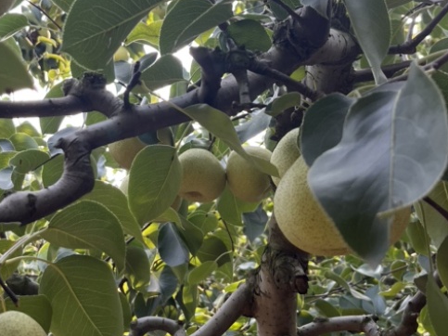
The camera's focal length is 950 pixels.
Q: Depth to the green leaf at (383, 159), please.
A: That's 496 mm.
